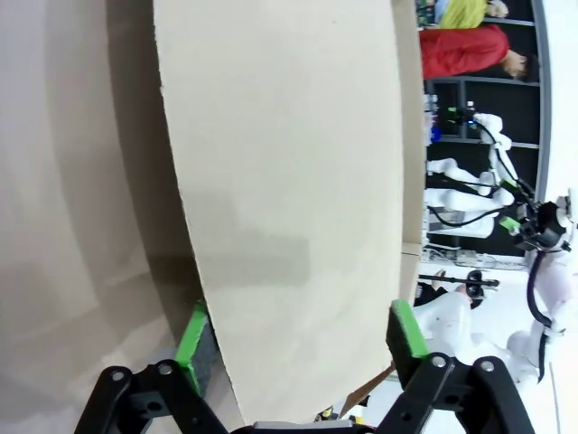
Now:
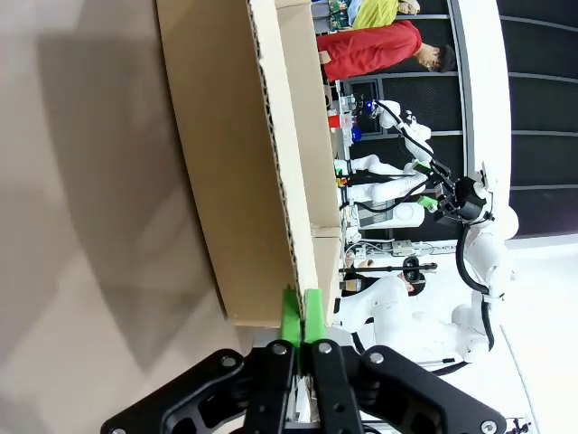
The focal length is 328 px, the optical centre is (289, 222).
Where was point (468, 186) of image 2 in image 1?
[551, 212]
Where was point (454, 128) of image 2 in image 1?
[532, 141]
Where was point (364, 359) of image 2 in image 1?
on the gripper
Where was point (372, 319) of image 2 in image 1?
[431, 336]
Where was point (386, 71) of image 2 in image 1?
[470, 75]
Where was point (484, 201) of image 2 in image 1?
[564, 229]
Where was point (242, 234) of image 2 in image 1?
hidden
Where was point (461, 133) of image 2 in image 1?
[537, 147]
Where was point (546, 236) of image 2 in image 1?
out of view
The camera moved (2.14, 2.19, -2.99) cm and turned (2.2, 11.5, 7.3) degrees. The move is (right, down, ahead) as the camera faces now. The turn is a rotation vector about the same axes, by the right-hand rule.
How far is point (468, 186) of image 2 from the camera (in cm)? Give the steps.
Match in image 1: (551, 212)
Lens distortion: too large to triangulate
Estimated depth ≈ 64.1 cm
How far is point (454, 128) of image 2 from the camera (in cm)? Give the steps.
Match in image 1: (532, 141)
Lens distortion: too large to triangulate
Estimated depth ≈ 415.1 cm
